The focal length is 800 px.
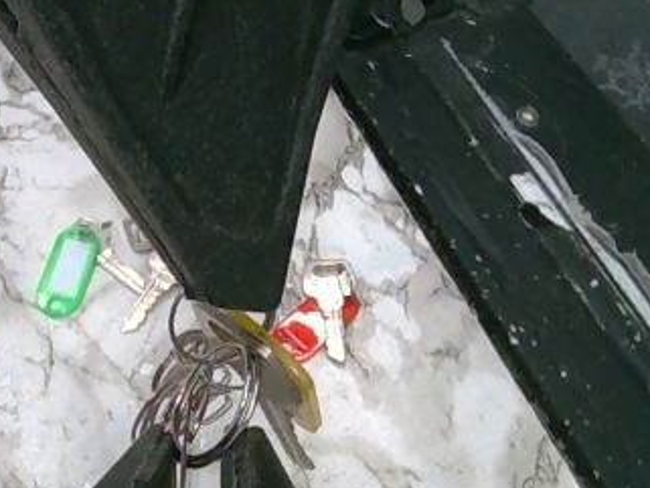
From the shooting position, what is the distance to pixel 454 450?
0.343 meters

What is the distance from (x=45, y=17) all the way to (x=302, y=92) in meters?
0.037

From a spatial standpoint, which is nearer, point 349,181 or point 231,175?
point 231,175

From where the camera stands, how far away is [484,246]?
0.402 m

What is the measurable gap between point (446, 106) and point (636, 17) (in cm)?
13.2

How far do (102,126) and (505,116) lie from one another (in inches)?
14.38

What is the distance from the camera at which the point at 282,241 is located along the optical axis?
0.120 m

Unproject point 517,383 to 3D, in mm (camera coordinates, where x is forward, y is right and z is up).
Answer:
(365, 87, -64)

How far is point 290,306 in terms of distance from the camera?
37.4 centimetres

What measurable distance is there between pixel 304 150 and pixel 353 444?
0.243 m

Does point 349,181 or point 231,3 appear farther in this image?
point 349,181

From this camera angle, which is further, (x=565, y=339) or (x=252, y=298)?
(x=565, y=339)

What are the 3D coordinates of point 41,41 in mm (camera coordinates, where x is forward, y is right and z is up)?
(100, -36, 25)

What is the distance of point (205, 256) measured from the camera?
0.113 m

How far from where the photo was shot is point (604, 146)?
0.438 metres

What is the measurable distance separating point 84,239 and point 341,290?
0.418 ft

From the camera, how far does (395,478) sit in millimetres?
334

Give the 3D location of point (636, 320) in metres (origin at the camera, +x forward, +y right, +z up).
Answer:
(0.384, 0.145, -0.037)

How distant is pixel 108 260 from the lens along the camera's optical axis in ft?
1.241

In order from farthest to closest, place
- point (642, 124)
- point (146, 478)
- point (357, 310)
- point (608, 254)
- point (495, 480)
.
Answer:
1. point (642, 124)
2. point (608, 254)
3. point (357, 310)
4. point (495, 480)
5. point (146, 478)

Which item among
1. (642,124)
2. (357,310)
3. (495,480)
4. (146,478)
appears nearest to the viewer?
(146,478)

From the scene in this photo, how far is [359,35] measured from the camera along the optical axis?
0.466m

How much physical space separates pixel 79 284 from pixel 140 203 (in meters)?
0.274
